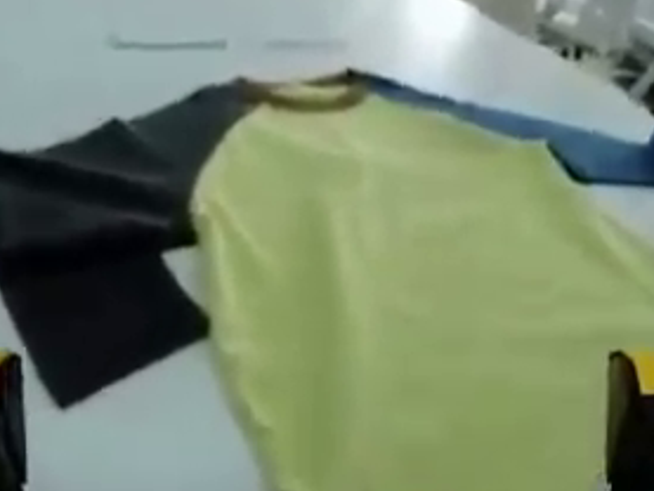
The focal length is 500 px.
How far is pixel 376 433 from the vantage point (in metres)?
0.221

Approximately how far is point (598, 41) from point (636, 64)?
97.0 centimetres

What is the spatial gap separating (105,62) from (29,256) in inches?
11.28

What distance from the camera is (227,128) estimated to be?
391 mm

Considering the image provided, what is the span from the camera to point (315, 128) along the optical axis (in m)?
0.414

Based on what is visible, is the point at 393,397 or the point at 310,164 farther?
the point at 310,164

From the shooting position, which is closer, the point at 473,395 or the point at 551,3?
the point at 473,395

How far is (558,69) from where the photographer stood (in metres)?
0.712

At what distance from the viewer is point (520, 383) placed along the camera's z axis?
0.830ft

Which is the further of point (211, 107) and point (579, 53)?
point (579, 53)

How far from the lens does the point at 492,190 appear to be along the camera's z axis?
0.393m

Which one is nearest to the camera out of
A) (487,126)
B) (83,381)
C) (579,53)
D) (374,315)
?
(83,381)

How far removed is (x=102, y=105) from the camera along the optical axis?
1.284 ft

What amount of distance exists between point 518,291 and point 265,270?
161 millimetres

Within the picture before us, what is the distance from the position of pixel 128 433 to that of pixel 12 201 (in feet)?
0.561

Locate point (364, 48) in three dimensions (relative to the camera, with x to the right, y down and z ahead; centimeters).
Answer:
(5.0, -25.1, 60.8)

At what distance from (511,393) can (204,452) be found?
15.6 centimetres

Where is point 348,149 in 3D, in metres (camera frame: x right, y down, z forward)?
(0.017, -0.077, 0.401)

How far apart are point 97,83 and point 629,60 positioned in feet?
8.669

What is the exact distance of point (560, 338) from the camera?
282 millimetres

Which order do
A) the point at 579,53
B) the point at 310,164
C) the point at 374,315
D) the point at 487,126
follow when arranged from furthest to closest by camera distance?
the point at 579,53 > the point at 487,126 > the point at 310,164 > the point at 374,315

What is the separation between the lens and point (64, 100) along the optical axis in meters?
0.386

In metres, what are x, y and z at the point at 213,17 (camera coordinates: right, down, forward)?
(-0.152, -0.299, 0.605)
